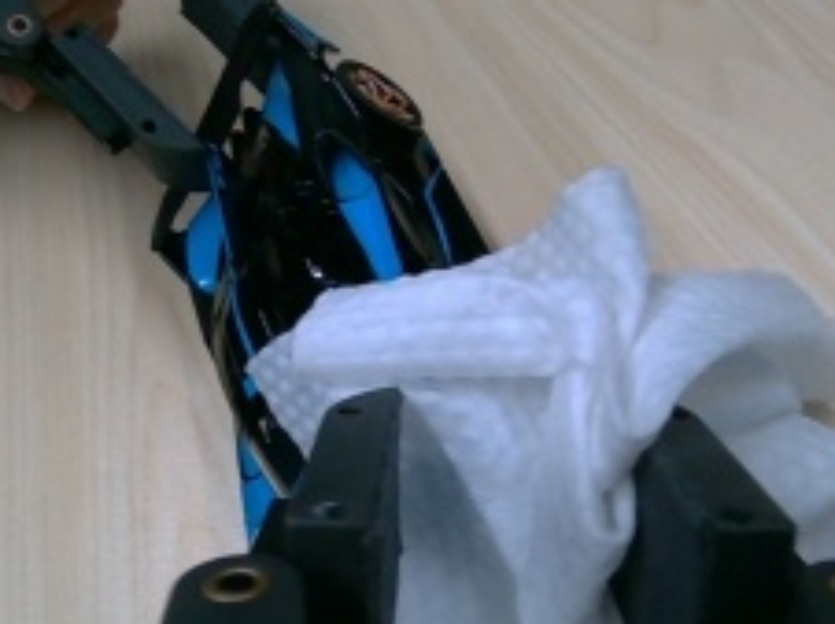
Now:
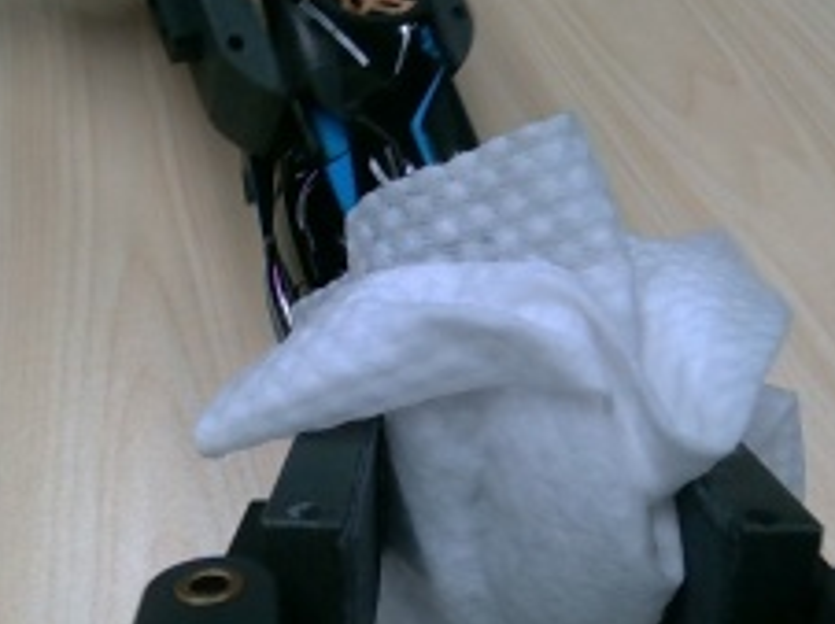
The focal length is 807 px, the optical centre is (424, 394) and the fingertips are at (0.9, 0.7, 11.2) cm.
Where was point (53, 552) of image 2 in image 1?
[96, 555]
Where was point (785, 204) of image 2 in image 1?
[758, 109]
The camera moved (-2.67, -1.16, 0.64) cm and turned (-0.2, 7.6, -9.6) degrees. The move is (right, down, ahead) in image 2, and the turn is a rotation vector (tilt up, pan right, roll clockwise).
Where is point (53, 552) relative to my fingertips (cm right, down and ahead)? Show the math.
In image 1: (96, 555)
Lens distortion: small
Corrected for the turn = (96, 555) rotated by (0.2, -7.6, 9.6) degrees = (-60, 493)
Parallax in x = -60 - 53 = -113 px
Pixels from centre = -60 - 424 = -484 px
Depth = (focal length × move right - pixels from centre × move ahead) / parallax = (807 × (-2.67) - (-484) × 0.64) / (-113) = (-2154.69 - (-309.76)) / (-113) = -1844.93 / (-113) = 16.3 cm
Right of the camera = (x - centre x) × depth / focal length = (53 - 424) × 16.3 / 807 = -7.5 cm
Down from the camera = (y - centre y) × depth / focal length = (552 - 394) × 16.3 / 807 = 3.2 cm
Offset = (right, down, depth) - fingertips = (-7.5, 3.2, 16.3) - (0.9, 0.7, 11.2) = (-8.4, 2.5, 5.1) cm
Is that point where the fingertips would close? no
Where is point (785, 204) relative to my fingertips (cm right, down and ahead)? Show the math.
In image 1: (758, 109)
Lens distortion: small
Corrected for the turn = (758, 109) rotated by (0.2, -7.6, 9.6) degrees = (679, 168)
Parallax in x = 679 - 785 = -106 px
Pixels from centre = 679 - 424 = 255 px
Depth = (focal length × move right - pixels from centre × move ahead) / parallax = (807 × (-2.67) - 255 × 0.64) / (-106) = (-2154.69 - 163.2) / (-106) = -2317.89 / (-106) = 21.9 cm
Right of the camera = (x - centre x) × depth / focal length = (785 - 424) × 21.9 / 807 = 9.8 cm
Down from the camera = (y - centre y) × depth / focal length = (204 - 394) × 21.9 / 807 = -5.2 cm
Offset = (right, down, depth) - fingertips = (9.8, -5.2, 21.9) - (0.9, 0.7, 11.2) = (8.9, -5.9, 10.7) cm
Is that point where the fingertips would close? no
